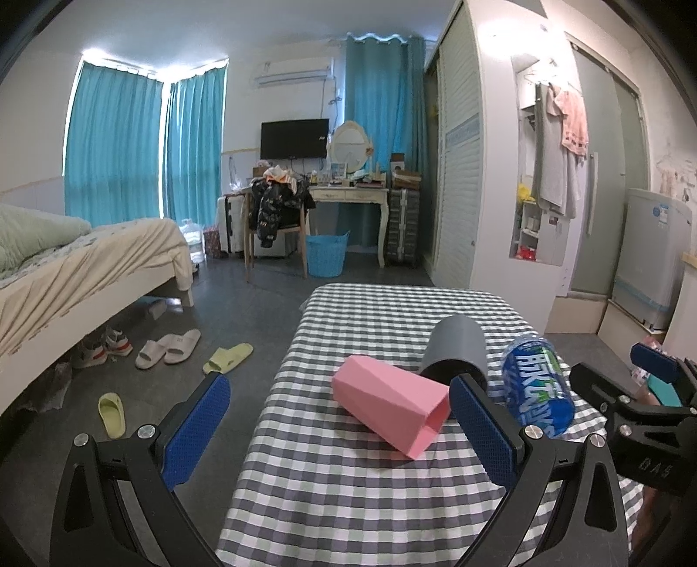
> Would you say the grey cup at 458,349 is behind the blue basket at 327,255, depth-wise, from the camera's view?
no
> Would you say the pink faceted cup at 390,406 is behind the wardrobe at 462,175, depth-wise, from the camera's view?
no
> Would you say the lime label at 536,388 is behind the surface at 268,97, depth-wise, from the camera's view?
no
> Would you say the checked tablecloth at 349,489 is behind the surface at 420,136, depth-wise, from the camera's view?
no
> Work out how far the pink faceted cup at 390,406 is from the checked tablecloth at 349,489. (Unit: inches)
about 2.9 inches
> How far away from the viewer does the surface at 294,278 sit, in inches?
about 81.6 inches
